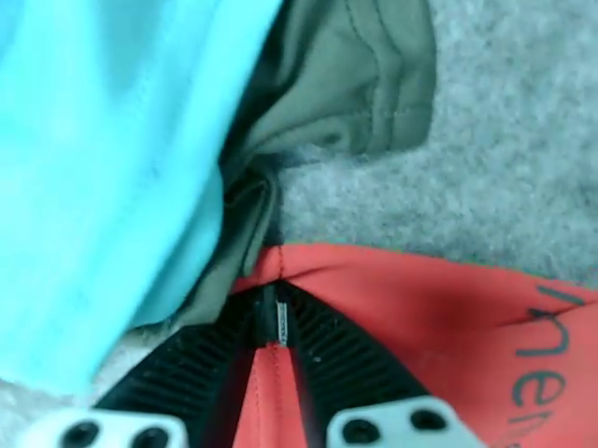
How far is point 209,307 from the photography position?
0.337 ft

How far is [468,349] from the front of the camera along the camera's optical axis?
0.114 m

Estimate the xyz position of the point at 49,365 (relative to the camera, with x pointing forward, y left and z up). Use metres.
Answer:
(0.080, 0.044, -0.027)

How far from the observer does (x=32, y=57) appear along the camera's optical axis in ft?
0.216

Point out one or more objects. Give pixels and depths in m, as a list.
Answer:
- teal shirt (103,168): 0.070 m
- olive shirt (355,76): 0.087 m

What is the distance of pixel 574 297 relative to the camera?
4.34 inches

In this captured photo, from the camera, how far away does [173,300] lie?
0.296 ft

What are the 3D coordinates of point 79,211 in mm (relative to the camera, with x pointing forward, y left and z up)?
(72, 35, 1)

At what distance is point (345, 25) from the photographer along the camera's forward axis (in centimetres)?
8.7

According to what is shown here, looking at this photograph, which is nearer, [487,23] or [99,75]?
[99,75]

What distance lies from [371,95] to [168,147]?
44 millimetres

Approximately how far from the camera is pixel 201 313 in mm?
103

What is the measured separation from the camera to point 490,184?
0.341ft

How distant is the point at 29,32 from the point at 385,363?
0.088 metres

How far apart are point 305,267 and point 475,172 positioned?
4.8cm

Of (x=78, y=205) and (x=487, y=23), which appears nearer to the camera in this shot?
(x=78, y=205)

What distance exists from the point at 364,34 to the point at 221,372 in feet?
0.250

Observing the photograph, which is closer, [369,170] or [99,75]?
[99,75]
